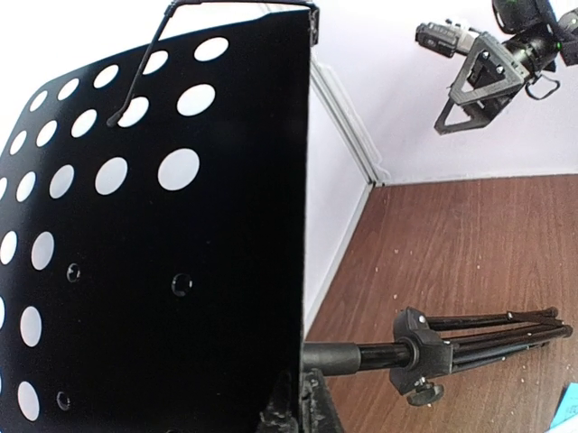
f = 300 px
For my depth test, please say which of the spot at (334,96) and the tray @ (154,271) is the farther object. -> spot at (334,96)
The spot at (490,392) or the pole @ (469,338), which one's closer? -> pole @ (469,338)
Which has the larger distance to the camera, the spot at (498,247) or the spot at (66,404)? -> spot at (498,247)
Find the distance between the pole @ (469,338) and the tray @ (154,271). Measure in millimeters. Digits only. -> 212
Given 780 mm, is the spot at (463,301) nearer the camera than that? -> yes
